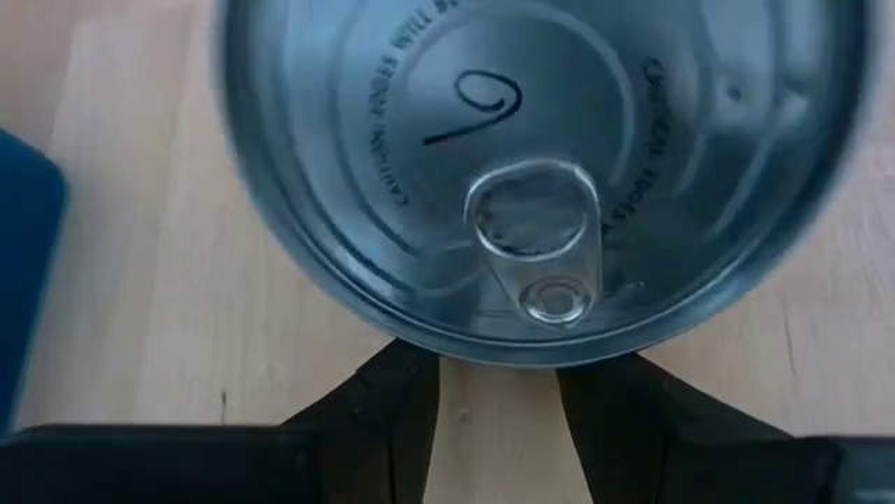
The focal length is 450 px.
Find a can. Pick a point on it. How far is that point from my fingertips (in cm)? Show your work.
Where the fingertips would meet: pixel (493, 334), depth ≈ 11.0 cm
Can: pixel (551, 251), depth ≈ 8.0 cm
Ahead = object depth - fingertip depth = 8.0 - 11.0 = -3.0 cm
Right of the fingertips ≈ 0.7 cm
Down from the fingertips ≈ -2.0 cm
Total distance = sqrt(ahead^2 + right^2 + down^2) = sqrt((-3.0)^2 + 0.7^2 + (-2.0)^2) = 3.7 cm
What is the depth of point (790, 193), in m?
0.07
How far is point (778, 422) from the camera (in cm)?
11.4
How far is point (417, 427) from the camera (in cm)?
7.4
